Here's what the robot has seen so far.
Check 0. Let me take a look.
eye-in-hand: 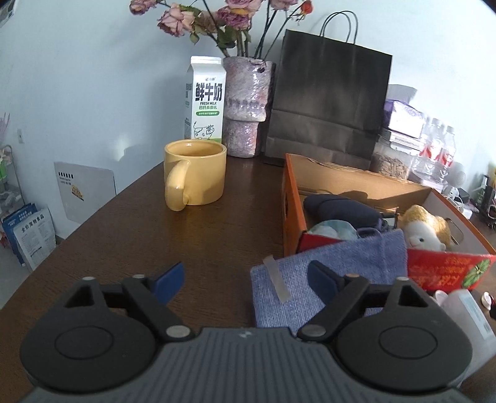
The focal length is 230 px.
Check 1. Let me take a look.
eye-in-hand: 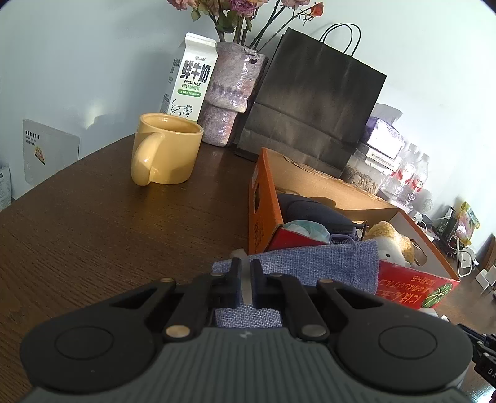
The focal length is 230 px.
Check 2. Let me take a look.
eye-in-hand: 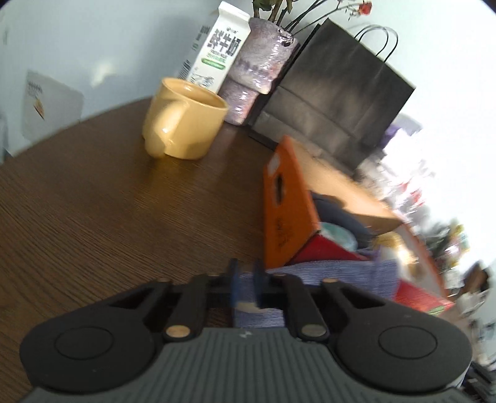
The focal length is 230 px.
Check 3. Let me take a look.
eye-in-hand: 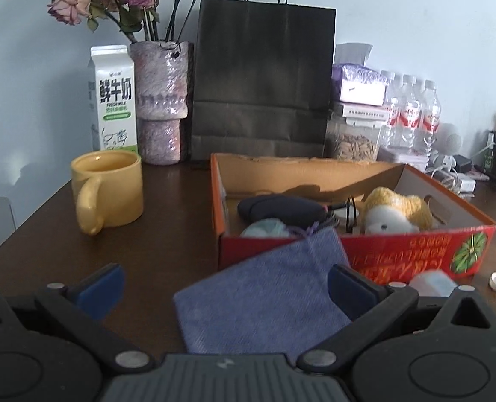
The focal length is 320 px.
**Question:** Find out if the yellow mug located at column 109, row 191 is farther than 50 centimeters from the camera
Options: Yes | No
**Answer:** No

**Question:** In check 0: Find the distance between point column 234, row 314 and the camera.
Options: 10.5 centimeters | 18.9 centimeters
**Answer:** 18.9 centimeters

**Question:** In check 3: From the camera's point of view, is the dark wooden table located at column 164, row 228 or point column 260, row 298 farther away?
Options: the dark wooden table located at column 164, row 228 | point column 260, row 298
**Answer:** the dark wooden table located at column 164, row 228

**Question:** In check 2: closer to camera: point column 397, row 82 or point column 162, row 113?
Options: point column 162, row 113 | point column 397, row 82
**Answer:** point column 162, row 113

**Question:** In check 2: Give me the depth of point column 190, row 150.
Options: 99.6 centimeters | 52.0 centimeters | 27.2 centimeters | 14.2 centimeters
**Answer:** 27.2 centimeters

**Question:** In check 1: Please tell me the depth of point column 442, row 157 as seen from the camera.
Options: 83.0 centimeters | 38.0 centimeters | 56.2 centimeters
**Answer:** 56.2 centimeters

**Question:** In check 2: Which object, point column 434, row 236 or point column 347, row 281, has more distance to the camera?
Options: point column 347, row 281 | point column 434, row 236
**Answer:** point column 434, row 236

